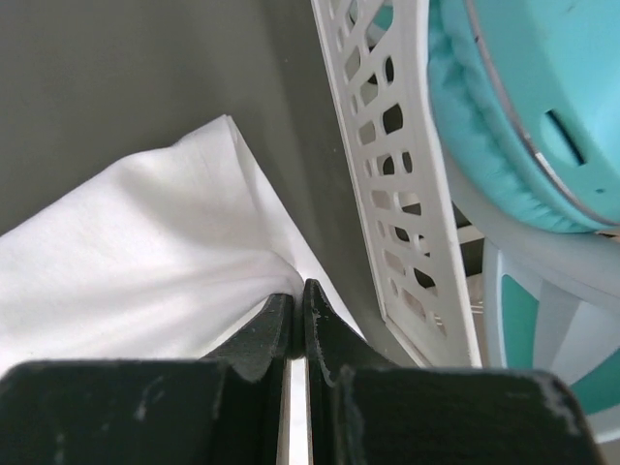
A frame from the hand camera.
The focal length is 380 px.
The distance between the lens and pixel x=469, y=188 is 9.3 cm.
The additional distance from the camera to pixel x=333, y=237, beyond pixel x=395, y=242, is 3.9 cm.
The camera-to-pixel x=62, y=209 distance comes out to 14.7 cm.
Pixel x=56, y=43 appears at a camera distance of 15.1 cm.
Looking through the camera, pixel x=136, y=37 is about 15.4 cm away.
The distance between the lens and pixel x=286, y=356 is 7.9 cm.
